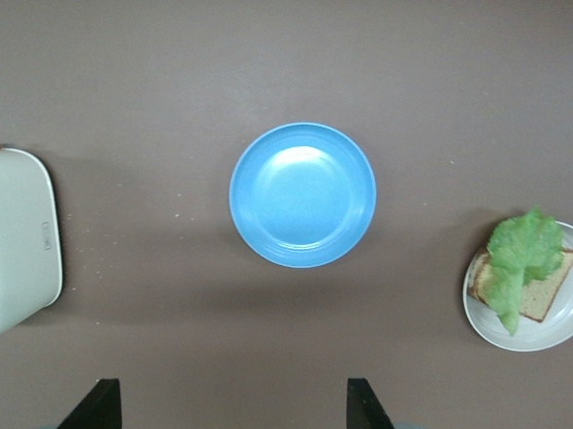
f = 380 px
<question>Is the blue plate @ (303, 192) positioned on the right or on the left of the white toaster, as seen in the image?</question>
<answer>Right</answer>
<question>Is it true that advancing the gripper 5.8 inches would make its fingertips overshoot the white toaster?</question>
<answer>No</answer>
